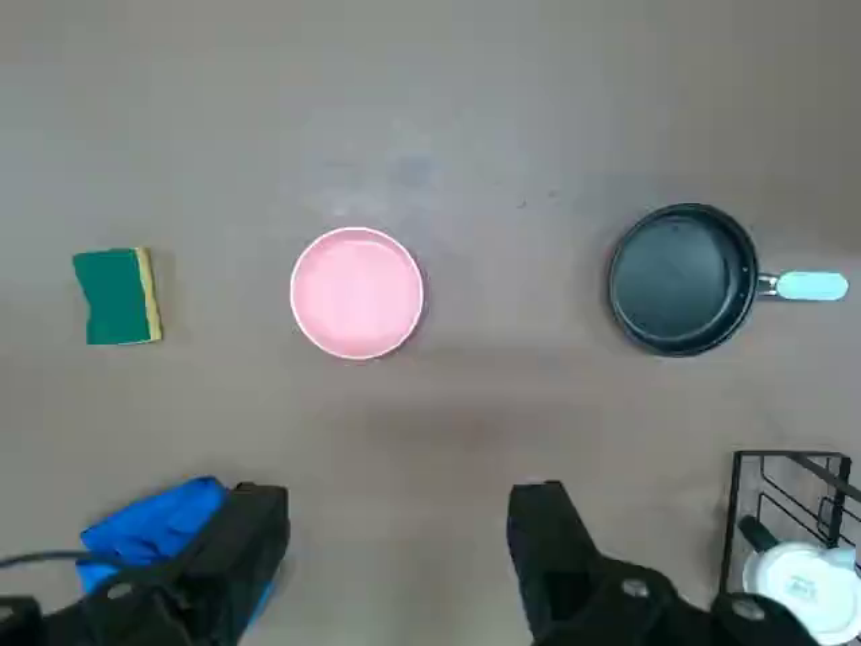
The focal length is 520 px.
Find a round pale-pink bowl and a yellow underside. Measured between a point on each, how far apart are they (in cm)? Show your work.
Round pale-pink bowl: at (357, 295), depth ≈ 55.9 cm
Yellow underside: at (119, 298), depth ≈ 55.8 cm
Gap in the image plane ≈ 25.8 cm
Depth gap = 55.9 - 55.8 = 0.1 cm
Straight-line distance = sqrt(gap in the image plane^2 + depth gap^2) = sqrt(25.8^2 + 0.1^2) = 25.8 cm
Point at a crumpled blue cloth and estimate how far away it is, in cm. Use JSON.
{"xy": [155, 526], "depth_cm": 60.3}
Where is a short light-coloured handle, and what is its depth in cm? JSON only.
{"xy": [813, 285], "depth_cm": 54.1}
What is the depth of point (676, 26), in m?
0.535
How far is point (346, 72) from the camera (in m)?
0.541
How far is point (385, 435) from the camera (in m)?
0.606
